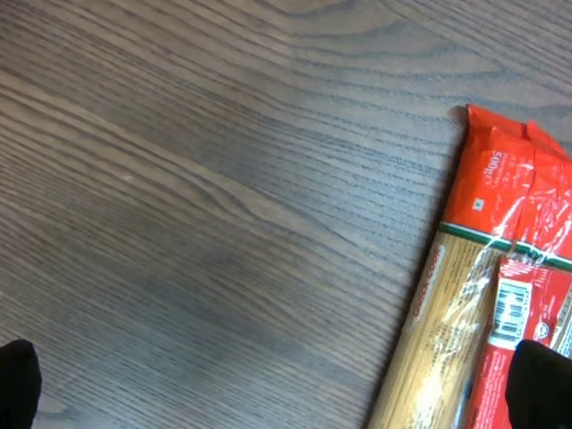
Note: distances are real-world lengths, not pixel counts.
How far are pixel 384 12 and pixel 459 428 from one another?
0.735 feet

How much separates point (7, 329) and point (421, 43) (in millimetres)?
289

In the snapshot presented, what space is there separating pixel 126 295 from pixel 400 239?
16.1 centimetres

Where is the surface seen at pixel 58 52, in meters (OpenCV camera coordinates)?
(-0.129, -0.092, 0.243)

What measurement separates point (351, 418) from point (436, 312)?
8.5 cm

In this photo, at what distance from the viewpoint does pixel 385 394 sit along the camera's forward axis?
0.799 feet

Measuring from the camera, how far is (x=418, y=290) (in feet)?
0.798

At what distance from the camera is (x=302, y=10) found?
0.809ft

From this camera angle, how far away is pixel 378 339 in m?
0.259

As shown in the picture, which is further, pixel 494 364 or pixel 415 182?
pixel 415 182

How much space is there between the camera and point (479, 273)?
0.224 meters

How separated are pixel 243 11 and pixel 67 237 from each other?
0.533ft

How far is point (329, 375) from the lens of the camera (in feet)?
0.850

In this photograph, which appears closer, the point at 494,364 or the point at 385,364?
the point at 494,364

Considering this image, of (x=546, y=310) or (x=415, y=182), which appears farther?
(x=415, y=182)

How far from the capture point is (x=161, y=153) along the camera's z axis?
248 mm

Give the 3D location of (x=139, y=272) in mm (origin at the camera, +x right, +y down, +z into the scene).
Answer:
(-84, 33, 252)

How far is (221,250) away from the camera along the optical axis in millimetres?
252

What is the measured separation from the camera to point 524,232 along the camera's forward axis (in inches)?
8.66

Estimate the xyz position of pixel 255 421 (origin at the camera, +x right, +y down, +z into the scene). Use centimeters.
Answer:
(-1.8, 12.1, 25.9)

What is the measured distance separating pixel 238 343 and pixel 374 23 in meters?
0.197
